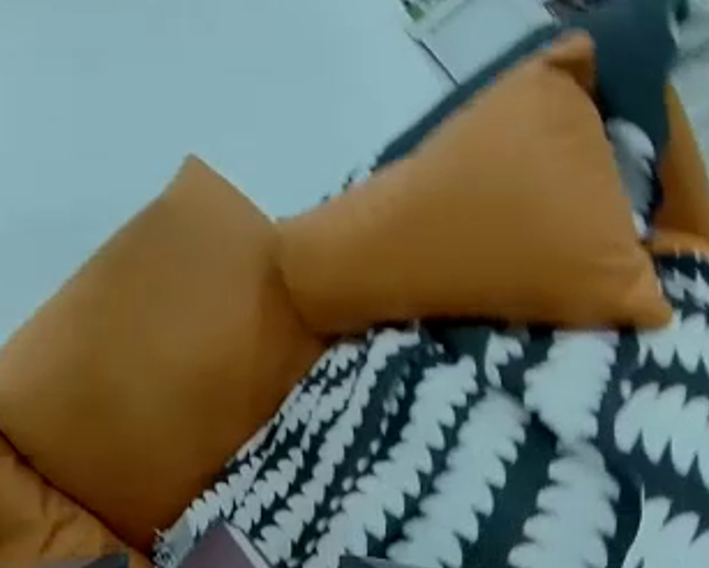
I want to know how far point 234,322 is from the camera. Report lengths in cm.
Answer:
41.4 cm
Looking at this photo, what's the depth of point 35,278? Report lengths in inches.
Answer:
18.3 in
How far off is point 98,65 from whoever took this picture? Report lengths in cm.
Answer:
66.1 cm
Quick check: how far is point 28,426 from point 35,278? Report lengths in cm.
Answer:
34.6 cm
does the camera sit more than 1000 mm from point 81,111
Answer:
no
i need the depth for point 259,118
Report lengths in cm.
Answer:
90.5 cm
